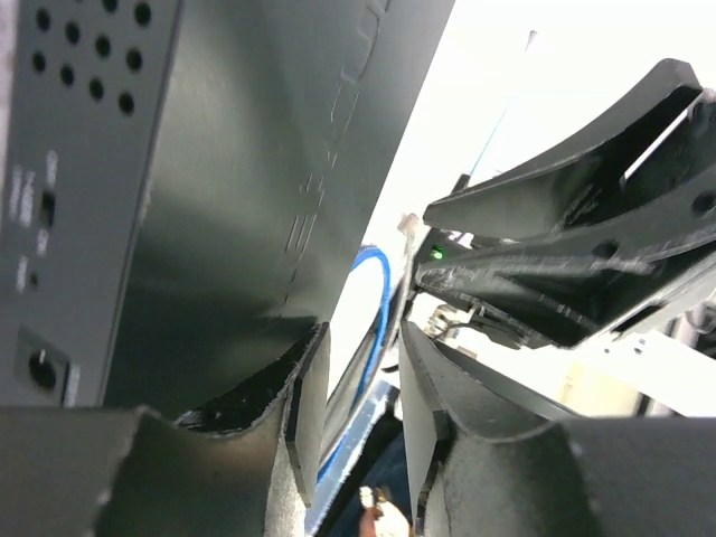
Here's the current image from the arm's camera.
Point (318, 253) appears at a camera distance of 12.0 centimetres.
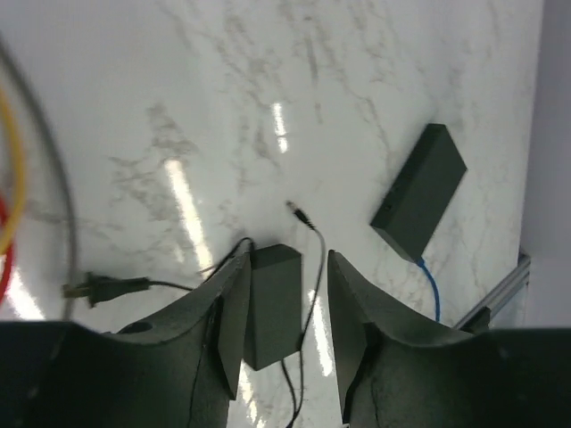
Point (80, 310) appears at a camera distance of 25.4 centimetres.
